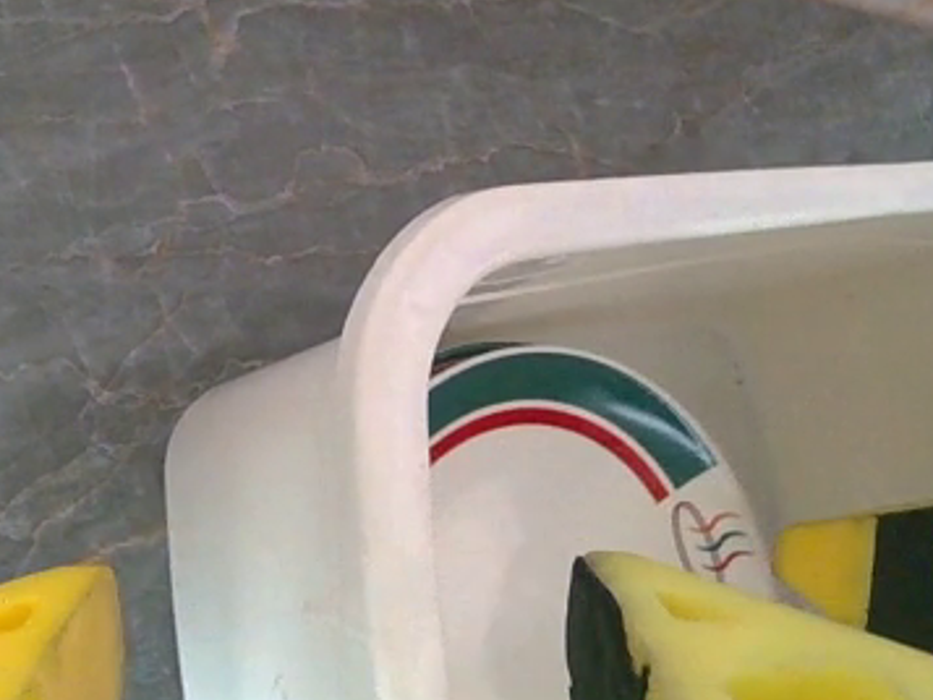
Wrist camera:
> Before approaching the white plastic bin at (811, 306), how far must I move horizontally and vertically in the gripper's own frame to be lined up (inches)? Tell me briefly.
It's 7.6 inches to the right and 5.6 inches down.
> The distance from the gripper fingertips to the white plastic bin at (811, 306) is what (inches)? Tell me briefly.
About 15.1 inches from the white plastic bin.
